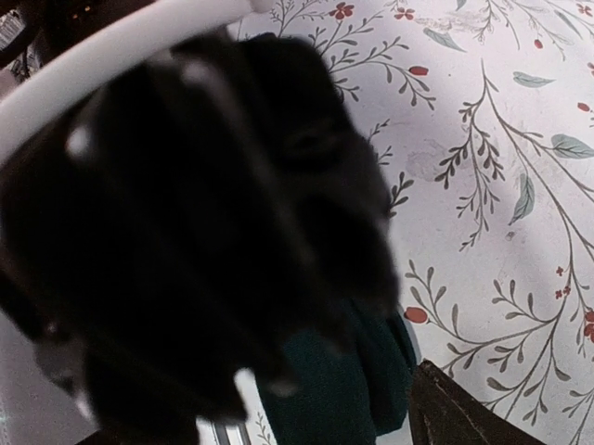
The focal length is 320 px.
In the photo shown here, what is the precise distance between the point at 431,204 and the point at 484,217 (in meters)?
0.026

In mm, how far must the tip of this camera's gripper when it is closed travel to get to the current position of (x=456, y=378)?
74

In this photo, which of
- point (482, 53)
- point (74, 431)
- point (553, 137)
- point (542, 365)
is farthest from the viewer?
point (74, 431)

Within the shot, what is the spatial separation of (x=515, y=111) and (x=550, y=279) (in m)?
0.087

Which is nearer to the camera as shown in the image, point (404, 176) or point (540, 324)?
point (540, 324)

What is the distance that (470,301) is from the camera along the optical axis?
4.83 inches

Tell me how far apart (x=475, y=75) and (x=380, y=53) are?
2.33 inches

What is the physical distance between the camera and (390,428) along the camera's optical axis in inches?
4.63

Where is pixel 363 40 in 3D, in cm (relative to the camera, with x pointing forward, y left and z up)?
(17.9, -4.2, 11.7)

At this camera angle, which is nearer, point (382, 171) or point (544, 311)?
point (544, 311)

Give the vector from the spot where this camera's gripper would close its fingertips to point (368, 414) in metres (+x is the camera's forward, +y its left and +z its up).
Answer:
(0.023, -0.028, -0.031)

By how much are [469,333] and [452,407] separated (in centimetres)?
6.5

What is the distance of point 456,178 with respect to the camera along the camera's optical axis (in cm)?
13.8

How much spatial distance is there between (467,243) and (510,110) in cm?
7.7

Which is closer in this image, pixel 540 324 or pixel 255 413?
pixel 540 324

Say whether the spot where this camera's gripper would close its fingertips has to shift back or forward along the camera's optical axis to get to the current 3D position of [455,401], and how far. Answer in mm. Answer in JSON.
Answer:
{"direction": "back", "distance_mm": 29}

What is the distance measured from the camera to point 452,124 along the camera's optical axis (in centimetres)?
14.5

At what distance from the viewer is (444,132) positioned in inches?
5.74

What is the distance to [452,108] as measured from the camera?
14.7 centimetres

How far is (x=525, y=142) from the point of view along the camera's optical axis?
12.8cm

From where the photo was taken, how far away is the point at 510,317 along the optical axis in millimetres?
113

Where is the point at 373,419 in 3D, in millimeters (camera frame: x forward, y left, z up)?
(117, -33, -87)

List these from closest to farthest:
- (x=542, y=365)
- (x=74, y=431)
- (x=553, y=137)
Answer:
(x=542, y=365) < (x=553, y=137) < (x=74, y=431)

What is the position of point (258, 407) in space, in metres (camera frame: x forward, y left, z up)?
(0.145, 0.021, -0.098)

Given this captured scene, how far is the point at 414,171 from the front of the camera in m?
0.147

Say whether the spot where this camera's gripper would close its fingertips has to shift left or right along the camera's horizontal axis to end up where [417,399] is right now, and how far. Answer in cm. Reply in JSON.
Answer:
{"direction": "right", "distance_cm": 3.8}

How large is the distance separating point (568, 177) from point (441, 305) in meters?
0.092
